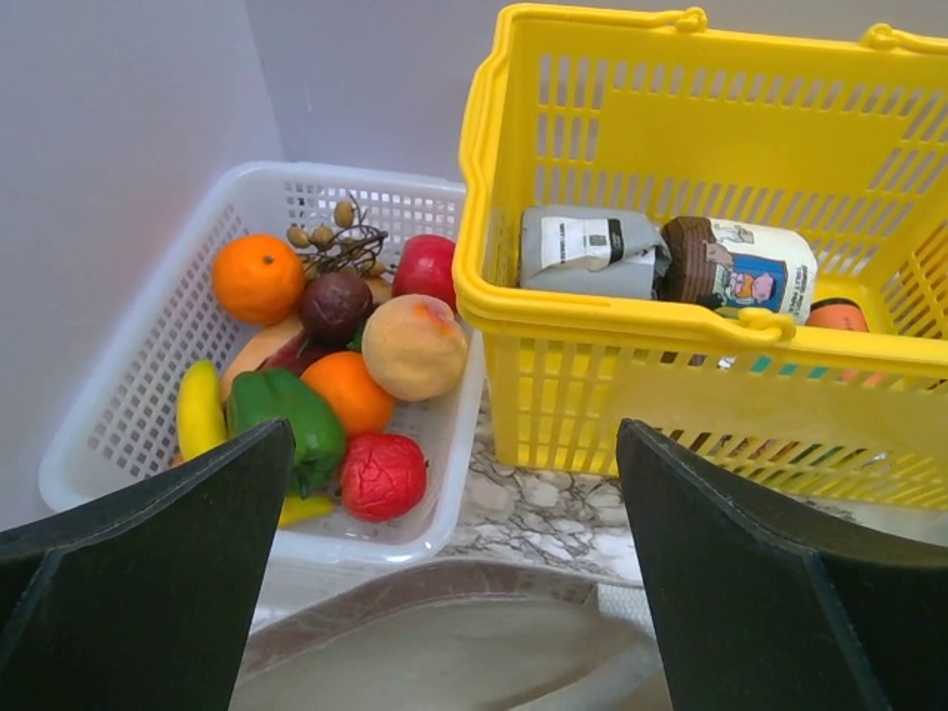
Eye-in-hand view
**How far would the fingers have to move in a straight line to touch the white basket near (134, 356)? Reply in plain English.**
Estimated at 365 millimetres.

